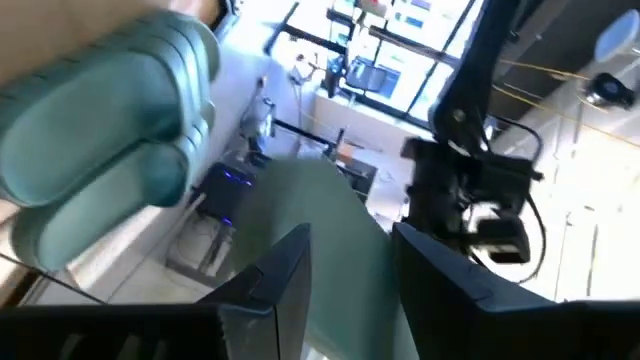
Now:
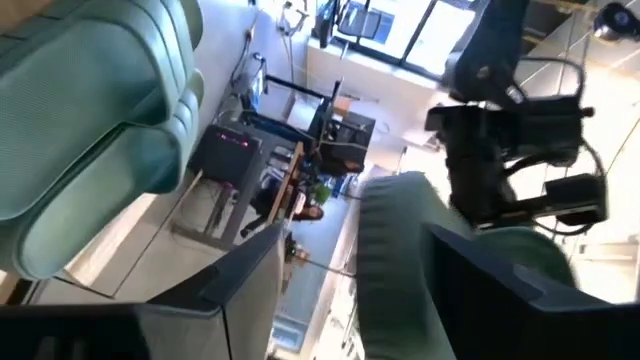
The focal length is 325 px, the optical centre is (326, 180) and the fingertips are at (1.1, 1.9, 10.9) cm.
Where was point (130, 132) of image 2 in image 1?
[146, 147]
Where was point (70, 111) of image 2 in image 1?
[100, 122]
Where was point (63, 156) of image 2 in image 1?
[87, 159]
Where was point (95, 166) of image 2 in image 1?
[110, 175]
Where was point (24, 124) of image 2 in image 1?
[63, 128]
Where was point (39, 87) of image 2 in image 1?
[81, 99]
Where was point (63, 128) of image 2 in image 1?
[93, 135]
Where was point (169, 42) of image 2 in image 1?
[190, 72]
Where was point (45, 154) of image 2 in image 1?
[74, 156]
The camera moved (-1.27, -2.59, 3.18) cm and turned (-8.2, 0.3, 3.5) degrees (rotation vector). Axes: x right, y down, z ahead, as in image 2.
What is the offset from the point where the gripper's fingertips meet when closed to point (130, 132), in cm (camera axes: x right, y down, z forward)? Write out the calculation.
Same point in image 1: (146, 147)
Lens distortion: small
Corrected for the turn = (146, 147) rotated by (8.2, -0.3, -3.5) degrees = (136, 110)
Parallax in y = 110 - 132 = -22 px
Pixels from centre = 110 - 180 = -70 px
Depth = (focal length × move down - pixels from centre × move ahead) / parallax = (325 × (-2.59) - (-70) × 3.18) / (-22) = (-841.75 - (-222.6)) / (-22) = -619.15 / (-22) = 28.1 cm
Right of the camera ≈ -17.1 cm
Down from the camera ≈ -4.2 cm
From the fingertips = (right, down, depth) - fingertips = (-17.1, -4.2, 28.1) - (1.1, 1.9, 10.9) = (-18.2, -6.1, 17.2) cm
Between the fingers? no
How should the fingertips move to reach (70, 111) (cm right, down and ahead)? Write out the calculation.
Same point in image 1: (100, 122)
Lens distortion: small
Corrected for the turn = (100, 122) rotated by (8.2, -0.3, -3.5) degrees = (85, 87)
Parallax in y = 87 - 111 = -24 px
Pixels from centre = 87 - 180 = -93 px
Depth = (focal length × move down - pixels from centre × move ahead) / parallax = (325 × (-2.59) - (-93) × 3.18) / (-24) = (-841.75 - (-295.74)) / (-24) = -546.01 / (-24) = 22.8 cm
Right of the camera ≈ -18.2 cm
Down from the camera ≈ -4.9 cm
From the fingertips = (right, down, depth) - fingertips = (-18.2, -4.9, 22.8) - (1.1, 1.9, 10.9) = (-19.3, -6.8, 11.9) cm
Between the fingers? no
